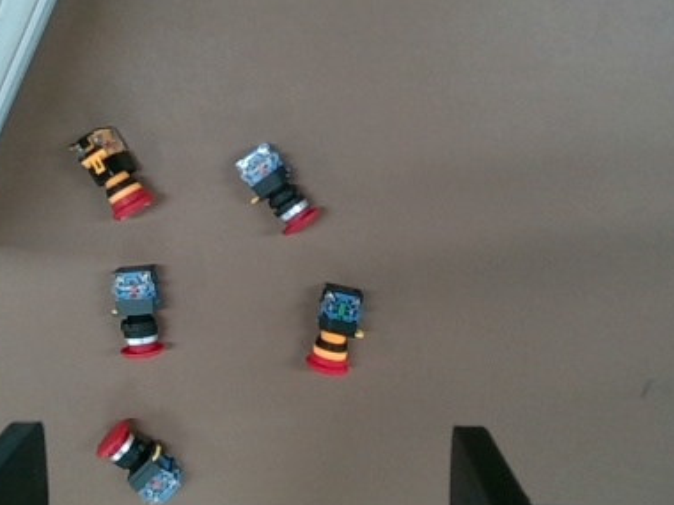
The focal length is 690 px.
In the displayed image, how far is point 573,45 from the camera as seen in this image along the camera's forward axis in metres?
0.602

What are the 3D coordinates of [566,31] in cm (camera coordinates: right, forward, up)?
(20.0, 59.9, 19.4)

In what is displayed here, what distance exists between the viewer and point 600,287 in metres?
0.652

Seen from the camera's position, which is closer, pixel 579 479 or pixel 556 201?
pixel 556 201

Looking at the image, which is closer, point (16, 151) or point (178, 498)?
point (16, 151)

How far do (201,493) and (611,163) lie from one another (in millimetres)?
487

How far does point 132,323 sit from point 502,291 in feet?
1.097

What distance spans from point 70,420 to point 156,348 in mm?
118

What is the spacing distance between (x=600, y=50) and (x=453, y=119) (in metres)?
0.142

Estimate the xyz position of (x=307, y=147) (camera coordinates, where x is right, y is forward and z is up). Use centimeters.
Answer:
(-2.6, 60.1, 9.2)

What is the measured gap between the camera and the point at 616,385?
0.673m

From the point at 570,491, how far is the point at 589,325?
167 mm

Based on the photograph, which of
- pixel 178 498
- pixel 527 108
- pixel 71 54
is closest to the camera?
pixel 71 54

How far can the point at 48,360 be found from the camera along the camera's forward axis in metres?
0.621

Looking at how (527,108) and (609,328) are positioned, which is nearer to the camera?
(527,108)

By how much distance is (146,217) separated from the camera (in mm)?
601

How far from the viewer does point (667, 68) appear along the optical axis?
0.614 meters

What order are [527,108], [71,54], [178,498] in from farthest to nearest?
[178,498] → [527,108] → [71,54]

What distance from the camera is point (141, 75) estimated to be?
57.5 centimetres

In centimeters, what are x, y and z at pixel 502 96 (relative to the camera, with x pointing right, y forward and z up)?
(14.5, 60.6, 13.8)

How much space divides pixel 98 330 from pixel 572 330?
1.431ft

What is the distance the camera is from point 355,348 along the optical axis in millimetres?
643

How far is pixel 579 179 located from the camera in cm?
62.8
